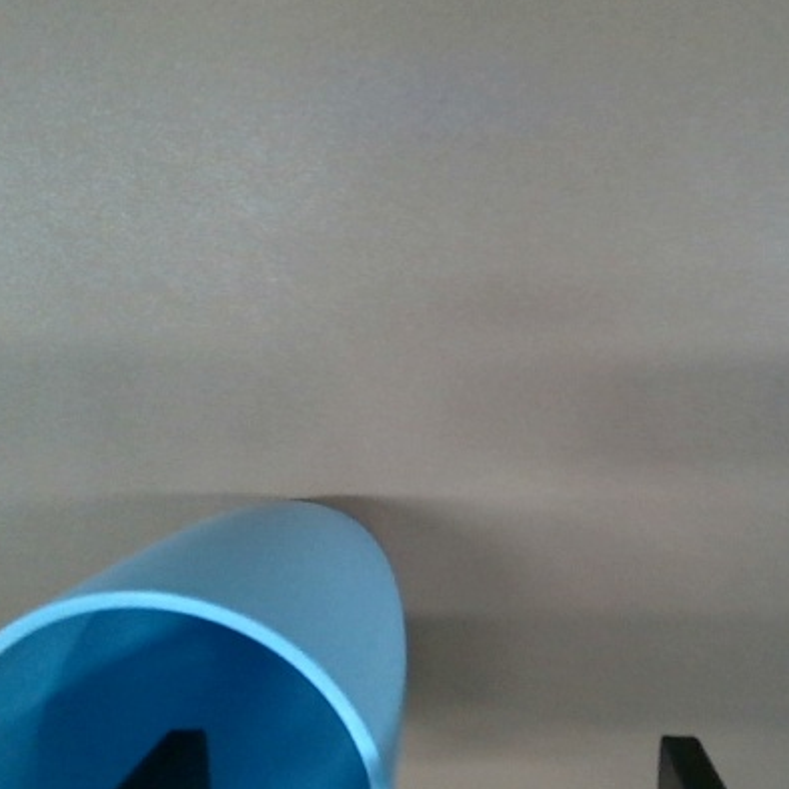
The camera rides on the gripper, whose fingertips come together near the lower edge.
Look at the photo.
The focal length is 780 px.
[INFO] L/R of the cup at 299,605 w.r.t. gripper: left
